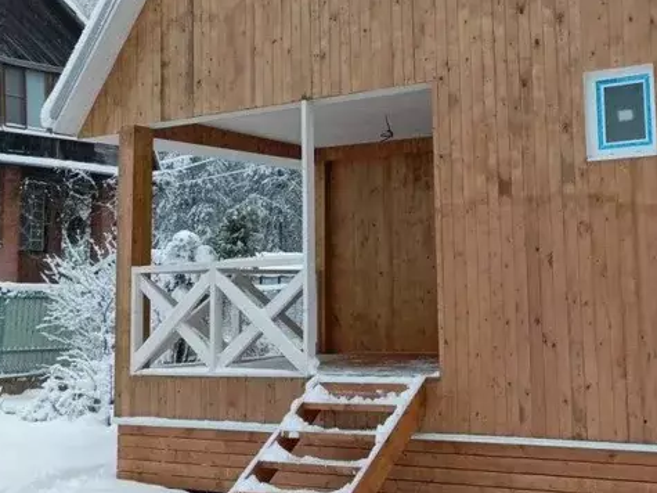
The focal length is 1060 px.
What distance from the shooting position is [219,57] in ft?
28.0

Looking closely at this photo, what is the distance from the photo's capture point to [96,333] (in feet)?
44.0

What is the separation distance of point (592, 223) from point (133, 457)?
444cm

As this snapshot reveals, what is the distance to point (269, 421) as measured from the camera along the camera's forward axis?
815cm

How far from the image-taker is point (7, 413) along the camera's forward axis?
524 inches

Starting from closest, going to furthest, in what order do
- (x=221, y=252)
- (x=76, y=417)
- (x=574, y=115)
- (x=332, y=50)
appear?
(x=574, y=115)
(x=332, y=50)
(x=76, y=417)
(x=221, y=252)

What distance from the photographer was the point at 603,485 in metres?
6.50

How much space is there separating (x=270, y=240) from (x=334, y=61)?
55.6 feet

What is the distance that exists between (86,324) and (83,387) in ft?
3.34

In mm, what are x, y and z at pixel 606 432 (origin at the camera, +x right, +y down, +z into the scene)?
(1716, 1154, 6489)

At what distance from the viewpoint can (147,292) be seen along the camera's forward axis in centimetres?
884

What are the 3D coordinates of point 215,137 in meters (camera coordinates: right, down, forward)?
(-1.03, -1.00, 9.86)

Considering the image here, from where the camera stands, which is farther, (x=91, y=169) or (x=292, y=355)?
(x=91, y=169)

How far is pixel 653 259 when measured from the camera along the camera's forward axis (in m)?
6.30

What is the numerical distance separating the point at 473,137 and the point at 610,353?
1.73 metres

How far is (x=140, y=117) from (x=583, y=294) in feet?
13.7

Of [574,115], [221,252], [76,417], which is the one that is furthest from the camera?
[221,252]

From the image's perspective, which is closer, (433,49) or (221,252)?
(433,49)

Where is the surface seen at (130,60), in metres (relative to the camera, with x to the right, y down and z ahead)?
(-1.66, -1.57, 9.09)

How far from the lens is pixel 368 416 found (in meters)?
7.60

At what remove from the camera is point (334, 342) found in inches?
436

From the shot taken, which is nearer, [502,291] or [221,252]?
[502,291]

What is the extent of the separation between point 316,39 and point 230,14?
92cm
